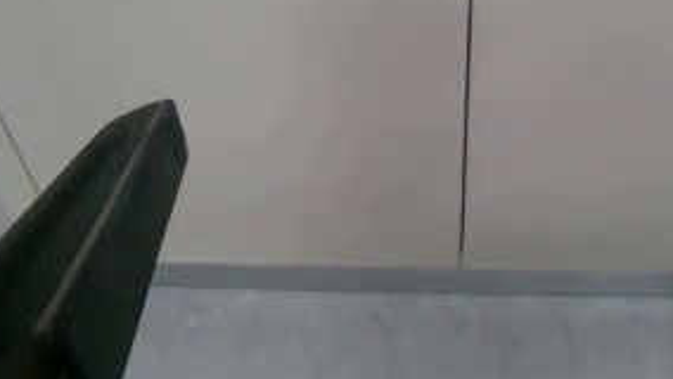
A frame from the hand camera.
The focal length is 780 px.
Relative to the camera, the spot at (297,354) sits at a depth of 83.3cm.
Relative to the camera, the spot at (273,354) sits at a depth of 83.5cm.
Relative to the camera, the spot at (321,86) sits at a depth of 60.4cm.
Relative to the camera, the spot at (437,363) sits at a depth of 81.1cm.
Relative to the camera, the spot at (657,171) sits at a depth of 63.7cm.
Relative to the camera, the spot at (510,117) sits at a depth of 60.7cm.
